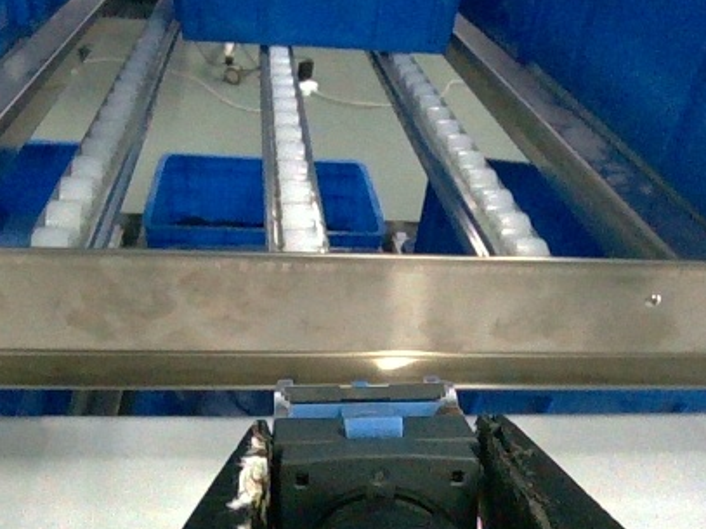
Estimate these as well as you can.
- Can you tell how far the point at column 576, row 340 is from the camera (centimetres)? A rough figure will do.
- 42 cm
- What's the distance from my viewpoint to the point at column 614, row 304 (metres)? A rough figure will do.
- 0.41 m
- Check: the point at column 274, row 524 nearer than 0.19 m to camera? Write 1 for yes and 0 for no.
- 1
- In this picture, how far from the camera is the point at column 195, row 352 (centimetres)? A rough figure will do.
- 39 cm
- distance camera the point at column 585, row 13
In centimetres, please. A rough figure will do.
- 68 cm
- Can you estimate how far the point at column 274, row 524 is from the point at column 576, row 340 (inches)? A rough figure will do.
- 14 in
